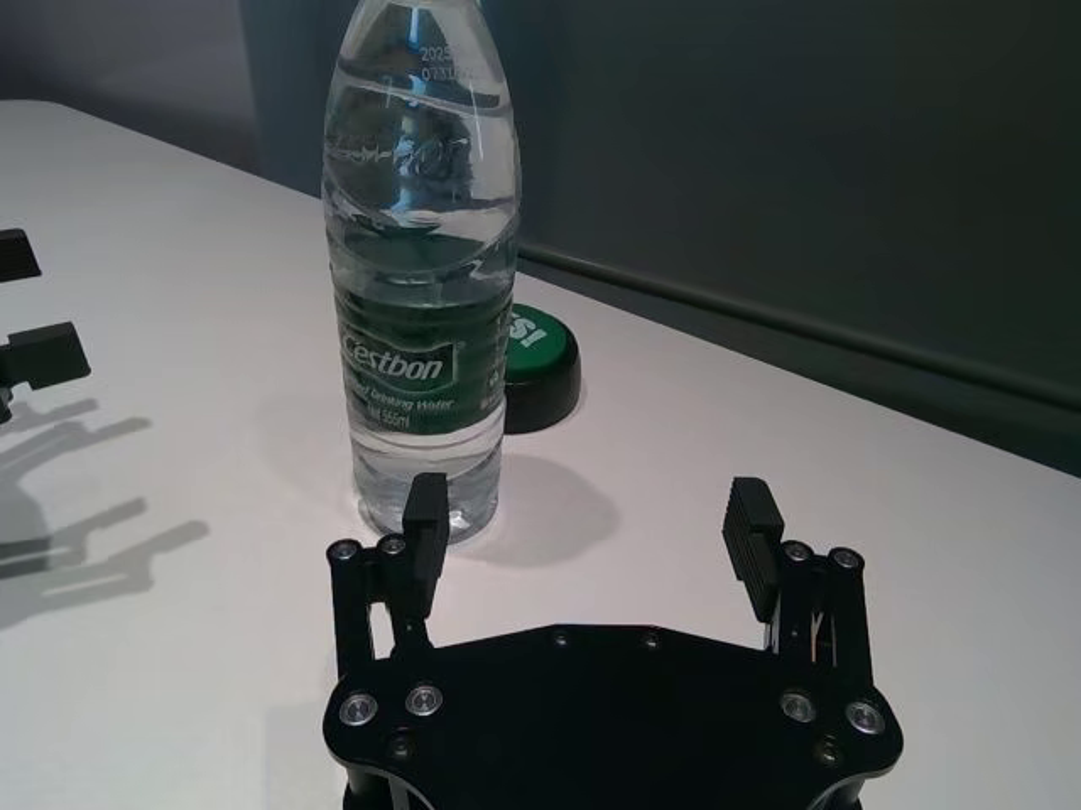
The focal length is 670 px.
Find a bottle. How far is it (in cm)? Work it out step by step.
Pixel: (424, 287)
Endpoints: (331, 273), (514, 273)
Size in pixels = 514 - 331 = 183 px
Actual size ≈ 6.2 cm
Distance from the camera = focal length · actual size / size in pixels = 670 · 6.2 / 183 = 22.7 cm
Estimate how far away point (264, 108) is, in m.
0.673
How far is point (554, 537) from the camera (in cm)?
32.0
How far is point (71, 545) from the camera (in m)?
0.287
